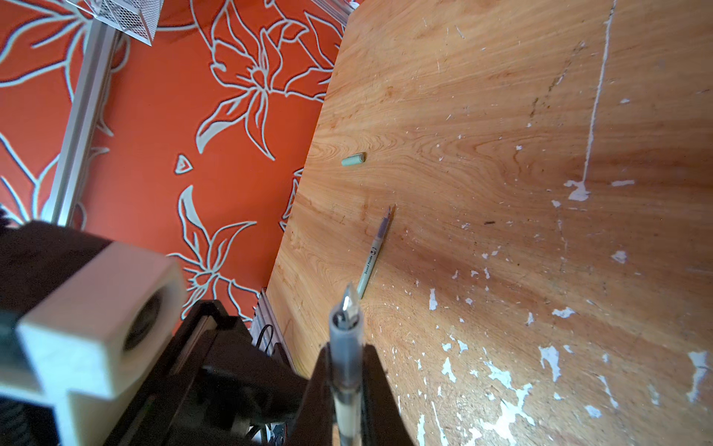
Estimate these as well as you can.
Left/right offset of the pale green pen near column 387, row 216 with respect to the end effector? Use a full sentence.
The left-right offset of the pale green pen near column 387, row 216 with respect to the end effector is 0.06 meters right.

What forward distance along the gripper's pointing direction separates the fingertips from the pale green pen near column 387, row 216? Use a full sentence.
The pale green pen near column 387, row 216 lies ahead of the gripper tips, along the gripper axis, by 0.23 meters.

